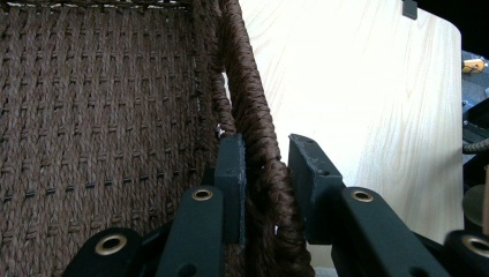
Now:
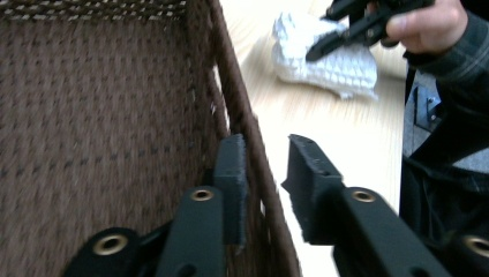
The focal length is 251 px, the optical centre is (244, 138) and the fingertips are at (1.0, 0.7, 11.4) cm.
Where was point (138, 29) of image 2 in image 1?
[135, 20]
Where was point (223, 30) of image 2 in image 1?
[236, 18]
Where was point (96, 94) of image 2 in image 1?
[75, 101]
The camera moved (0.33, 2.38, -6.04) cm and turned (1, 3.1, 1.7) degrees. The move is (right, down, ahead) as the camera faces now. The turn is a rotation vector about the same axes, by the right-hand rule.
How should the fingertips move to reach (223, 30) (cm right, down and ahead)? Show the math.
Same point in image 1: (236, 18)
Lens distortion: small
Without the rotation = (236, 18) rotated by (-1, -3.1, -1.7) degrees = (219, 23)
Shift in y = 23 - 30 = -7 px, too small to triangulate
Depth by eye ≈ 17.2 cm
Right of the camera = (x - centre x) * depth / focal length = (223 - 244) * 17.2 / 251 = -1.4 cm
Down from the camera = (y - centre y) * depth / focal length = (30 - 138) * 17.2 / 251 = -7.4 cm
Offset = (right, down, depth) - fingertips = (-1.4, -7.4, 17.2) - (1.0, 0.7, 11.4) = (-2.4, -8.1, 5.8) cm
Between the fingers? no
